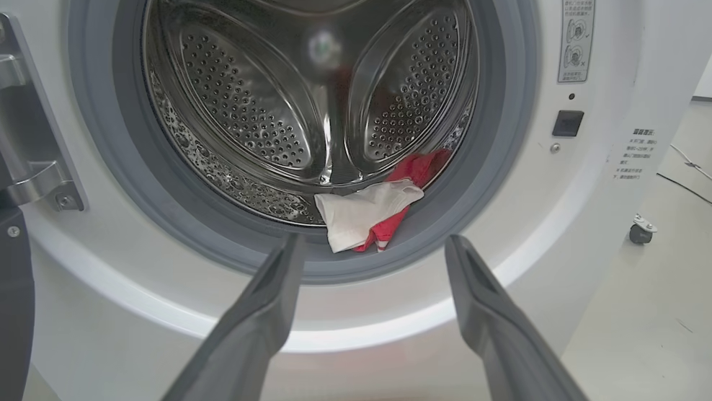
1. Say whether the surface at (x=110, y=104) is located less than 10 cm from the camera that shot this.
no
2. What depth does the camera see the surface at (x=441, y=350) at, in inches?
14.8 in
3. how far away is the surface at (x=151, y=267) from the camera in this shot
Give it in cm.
32.3 cm
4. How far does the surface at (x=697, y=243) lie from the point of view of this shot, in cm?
92.4 cm
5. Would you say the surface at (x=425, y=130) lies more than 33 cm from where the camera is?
yes
